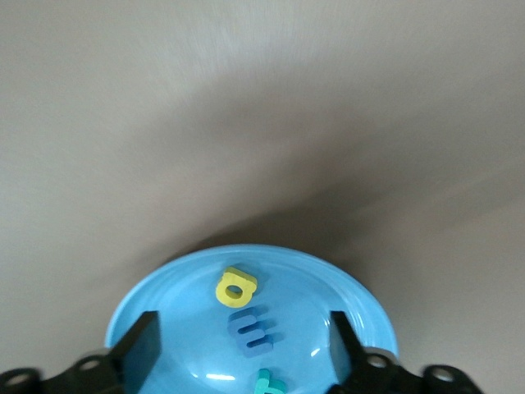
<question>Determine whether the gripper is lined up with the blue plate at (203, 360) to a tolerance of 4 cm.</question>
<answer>no</answer>
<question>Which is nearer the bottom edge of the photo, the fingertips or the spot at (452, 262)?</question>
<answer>The fingertips are closer to the bottom edge than the spot at (452, 262).</answer>
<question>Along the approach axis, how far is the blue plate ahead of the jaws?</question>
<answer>The forward offset of the blue plate from the gripper's fingertips along the gripper's pointing direction is 6.9 cm.</answer>
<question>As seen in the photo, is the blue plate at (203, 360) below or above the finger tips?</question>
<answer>The blue plate at (203, 360) appears below the finger tips in the photo.</answer>
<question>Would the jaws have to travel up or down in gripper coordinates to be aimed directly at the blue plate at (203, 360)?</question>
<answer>In gripper coordinates, pointing straight at the blue plate at (203, 360) requires the gripper to move down.</answer>
